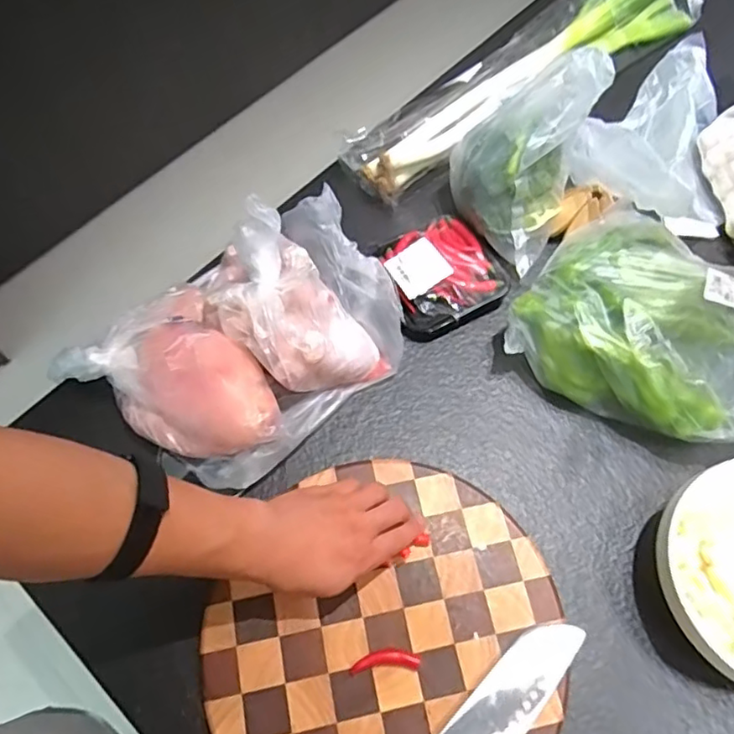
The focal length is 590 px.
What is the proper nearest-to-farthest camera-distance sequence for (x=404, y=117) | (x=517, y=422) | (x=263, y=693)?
(x=263, y=693), (x=517, y=422), (x=404, y=117)

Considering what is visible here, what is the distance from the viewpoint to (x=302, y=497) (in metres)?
0.507

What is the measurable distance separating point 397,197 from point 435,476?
1.203ft

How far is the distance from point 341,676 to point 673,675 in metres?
0.299

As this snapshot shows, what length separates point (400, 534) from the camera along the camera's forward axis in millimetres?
532

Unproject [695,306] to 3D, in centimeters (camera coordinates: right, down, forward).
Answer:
(33.0, -6.1, 59.7)

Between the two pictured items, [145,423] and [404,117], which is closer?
[145,423]

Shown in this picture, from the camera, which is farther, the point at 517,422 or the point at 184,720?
the point at 517,422

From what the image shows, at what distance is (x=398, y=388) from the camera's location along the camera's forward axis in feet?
2.167

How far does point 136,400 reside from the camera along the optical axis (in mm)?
601

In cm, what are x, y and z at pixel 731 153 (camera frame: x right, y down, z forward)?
(45.6, -26.7, 74.4)

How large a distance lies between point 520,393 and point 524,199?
0.218m

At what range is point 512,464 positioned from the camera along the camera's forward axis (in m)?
0.625

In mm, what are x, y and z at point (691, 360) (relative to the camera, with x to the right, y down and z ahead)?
(309, -6, 566)

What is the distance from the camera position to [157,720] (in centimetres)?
52.7

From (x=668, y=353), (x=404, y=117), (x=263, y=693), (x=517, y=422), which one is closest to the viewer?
(x=263, y=693)

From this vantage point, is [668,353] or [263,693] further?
[668,353]

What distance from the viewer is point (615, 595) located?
1.856 feet

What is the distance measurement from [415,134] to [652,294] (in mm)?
377

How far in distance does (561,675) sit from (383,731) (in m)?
0.161

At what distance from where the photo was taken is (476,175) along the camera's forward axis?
680 mm

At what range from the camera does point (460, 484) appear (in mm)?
593

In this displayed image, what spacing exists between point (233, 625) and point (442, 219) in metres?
0.505
